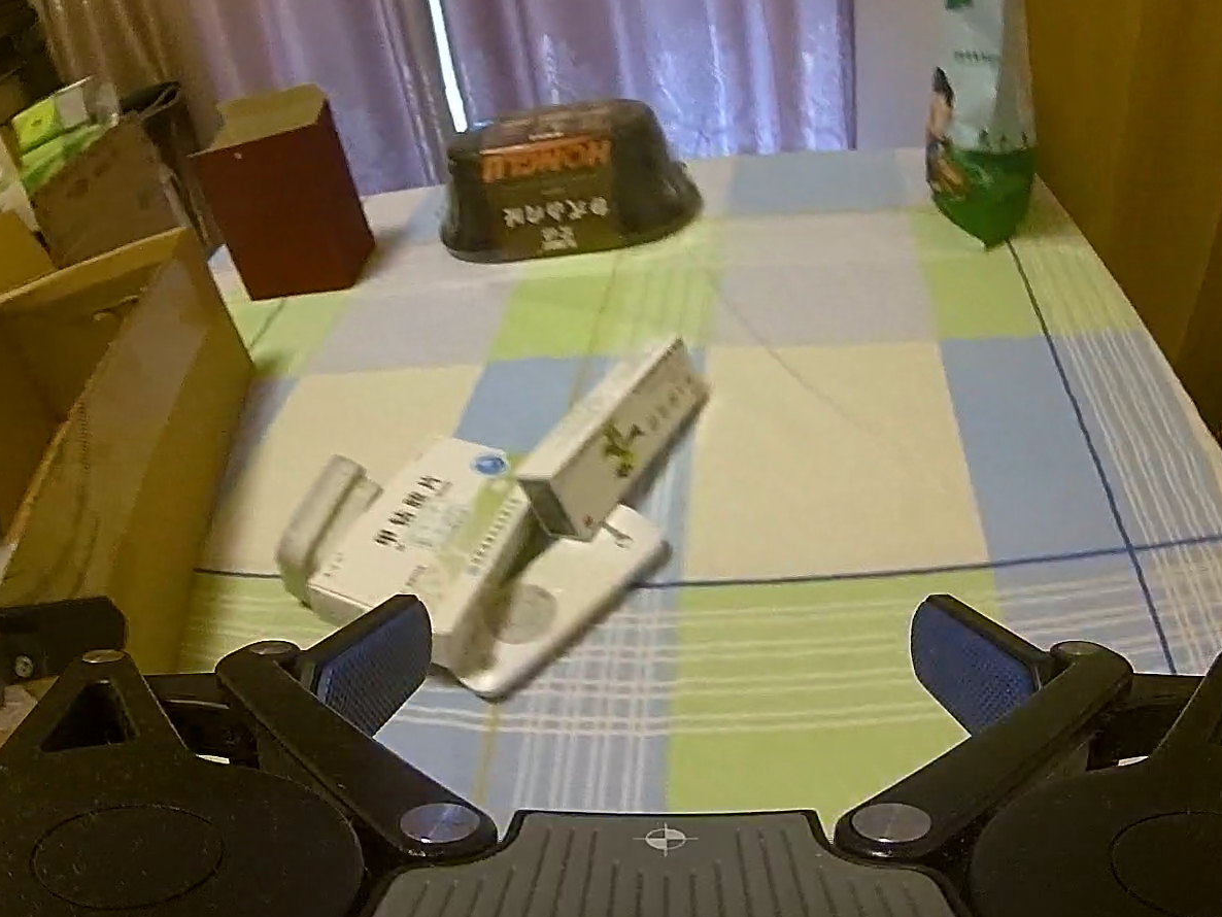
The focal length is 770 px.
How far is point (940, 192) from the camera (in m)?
0.555
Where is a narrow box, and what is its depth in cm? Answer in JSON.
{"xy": [616, 441], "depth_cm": 37.7}
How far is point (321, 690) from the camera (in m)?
0.089
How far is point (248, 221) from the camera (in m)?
0.543
